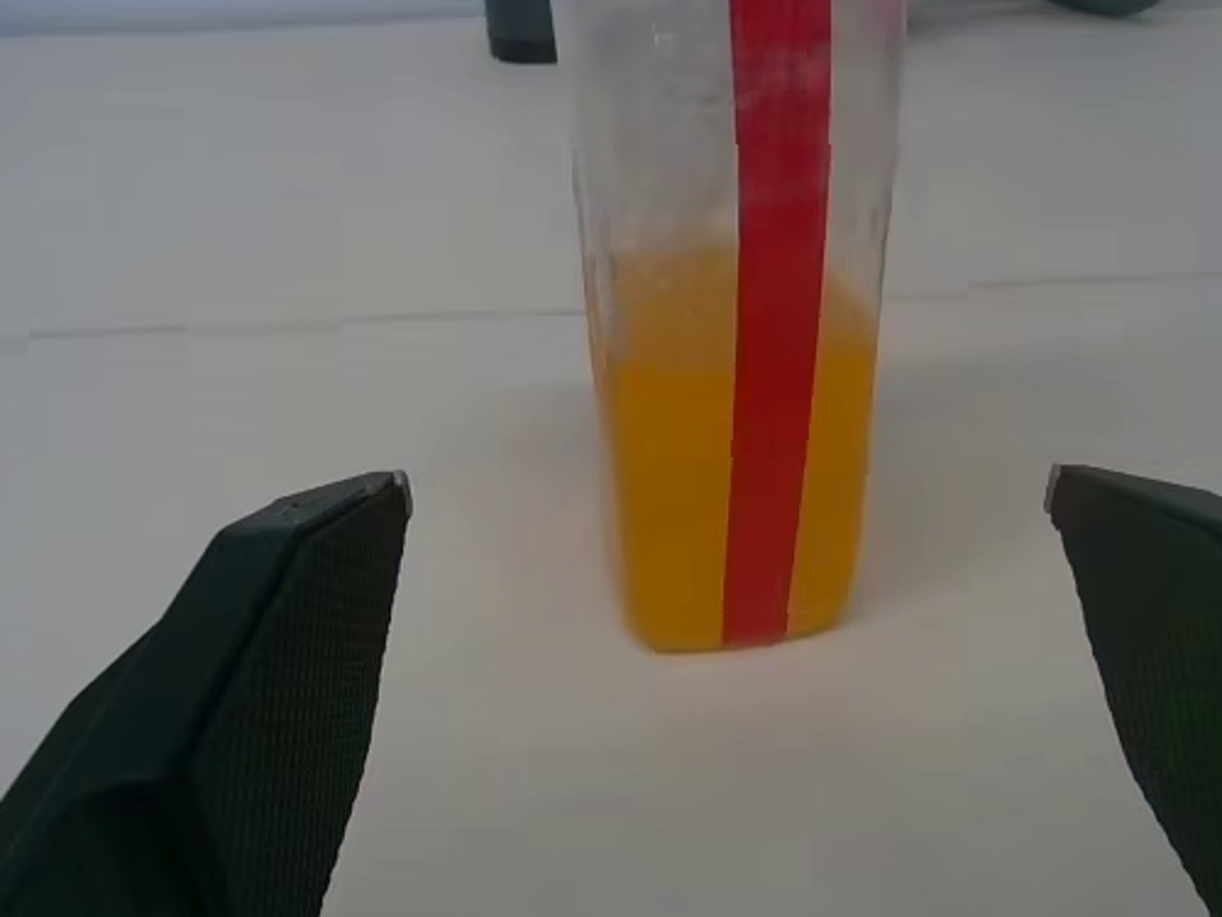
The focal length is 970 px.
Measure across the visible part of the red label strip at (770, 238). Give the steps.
Actual size ≈ 1.2 cm
Endpoints: (740, 238), (826, 238)
Size in pixels = 826 - 740 = 86 px
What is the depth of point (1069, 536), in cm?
10.0
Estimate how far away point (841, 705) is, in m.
0.164
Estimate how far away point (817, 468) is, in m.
0.156
